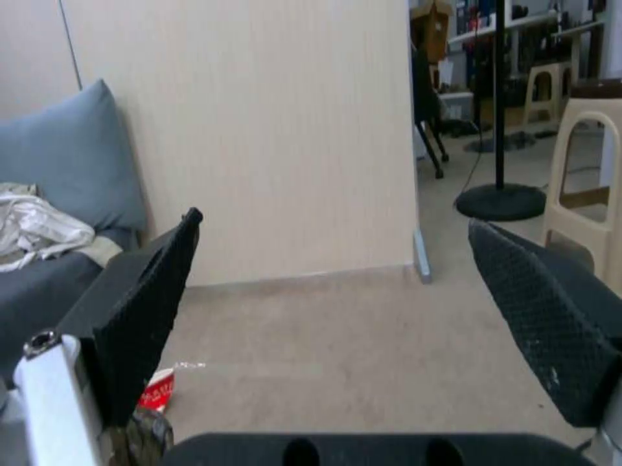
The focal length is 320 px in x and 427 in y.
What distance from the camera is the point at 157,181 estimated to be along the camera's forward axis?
51.16 inches

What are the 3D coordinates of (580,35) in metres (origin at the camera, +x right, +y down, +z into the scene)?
(3.273, -1.799, 3.871)

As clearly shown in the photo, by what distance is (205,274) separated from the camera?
4.513ft

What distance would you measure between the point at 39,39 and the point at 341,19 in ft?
3.917

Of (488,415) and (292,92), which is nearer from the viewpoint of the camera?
(488,415)

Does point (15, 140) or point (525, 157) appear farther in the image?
point (525, 157)

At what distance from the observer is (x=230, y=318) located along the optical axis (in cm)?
115.3

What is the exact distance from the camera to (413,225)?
1213 millimetres

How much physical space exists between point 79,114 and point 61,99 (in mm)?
260

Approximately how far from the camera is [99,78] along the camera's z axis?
1.231m

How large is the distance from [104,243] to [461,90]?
3639mm

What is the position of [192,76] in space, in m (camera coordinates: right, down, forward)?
(-0.460, -0.436, 1.182)

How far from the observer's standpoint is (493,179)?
193.7 centimetres

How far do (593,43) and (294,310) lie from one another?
476.6 cm

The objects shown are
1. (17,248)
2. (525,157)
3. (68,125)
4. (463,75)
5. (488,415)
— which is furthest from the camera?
(463,75)

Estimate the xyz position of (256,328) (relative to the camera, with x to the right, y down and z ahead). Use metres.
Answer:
(-0.195, 0.250, 1.072)

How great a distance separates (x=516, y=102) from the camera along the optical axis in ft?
12.456

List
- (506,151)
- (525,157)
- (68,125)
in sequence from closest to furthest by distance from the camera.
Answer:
(68,125) → (525,157) → (506,151)

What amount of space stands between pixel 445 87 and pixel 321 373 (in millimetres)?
3935

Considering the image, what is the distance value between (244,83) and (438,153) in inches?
80.02

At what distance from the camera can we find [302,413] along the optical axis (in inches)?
29.60

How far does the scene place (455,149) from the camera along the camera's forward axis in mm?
2799
